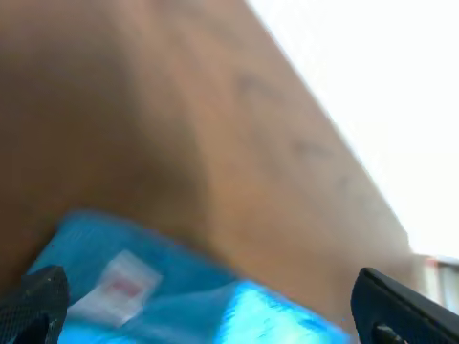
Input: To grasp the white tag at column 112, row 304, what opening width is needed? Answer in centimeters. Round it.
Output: about 3cm
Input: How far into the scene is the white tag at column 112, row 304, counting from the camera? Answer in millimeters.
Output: about 133mm
